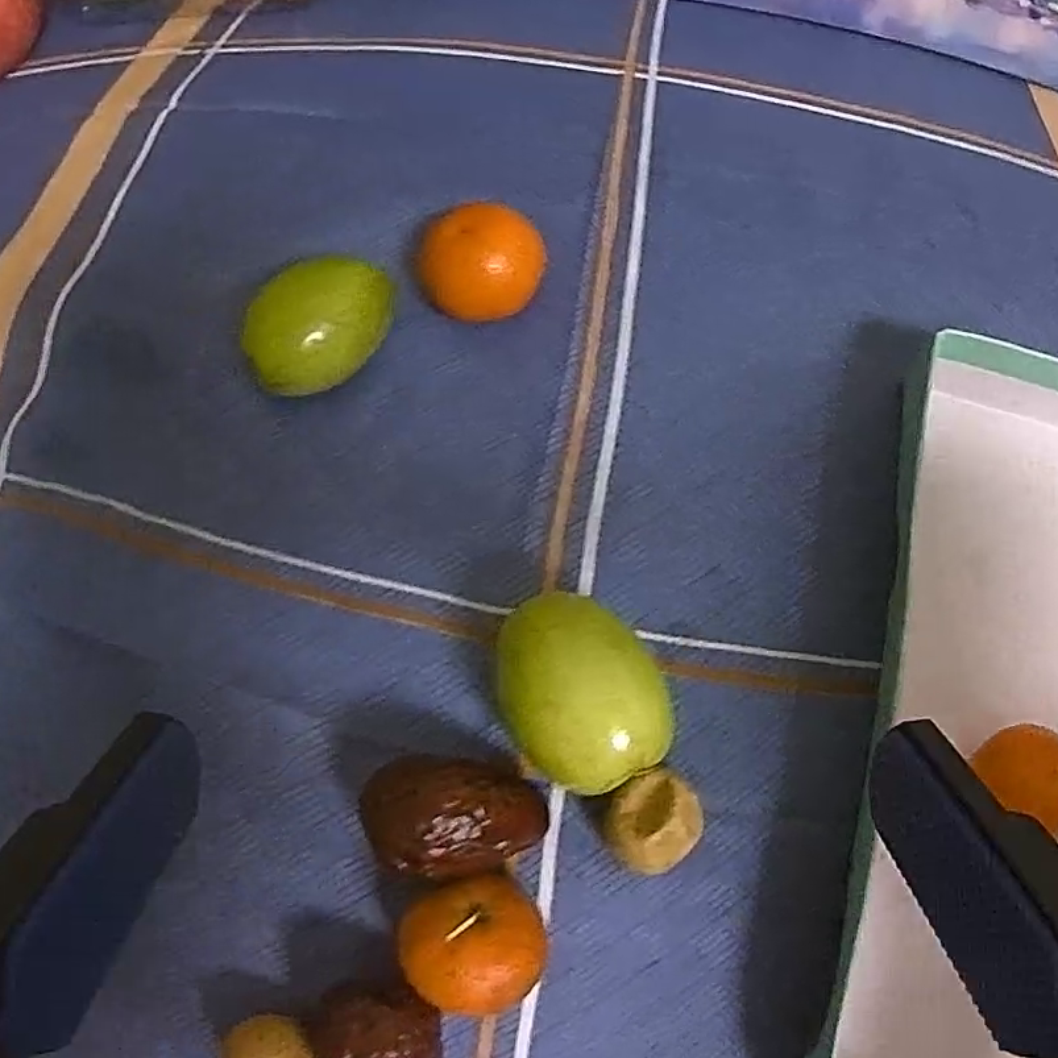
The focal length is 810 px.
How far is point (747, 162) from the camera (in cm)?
28.0
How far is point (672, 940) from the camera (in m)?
0.183
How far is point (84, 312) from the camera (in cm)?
25.9
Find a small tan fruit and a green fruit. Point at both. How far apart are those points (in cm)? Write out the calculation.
Small tan fruit: pixel (656, 818), depth ≈ 18.0 cm
Green fruit: pixel (583, 693), depth ≈ 17.8 cm
Gap in the image plane ≈ 3.7 cm
Depth gap = 18.0 - 17.8 = 0.2 cm
Distance = √(gap in the image plane² + depth gap²) = √(3.7² + 0.2²) = 3.7 cm
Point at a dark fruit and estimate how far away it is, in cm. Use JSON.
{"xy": [444, 818], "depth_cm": 17.3}
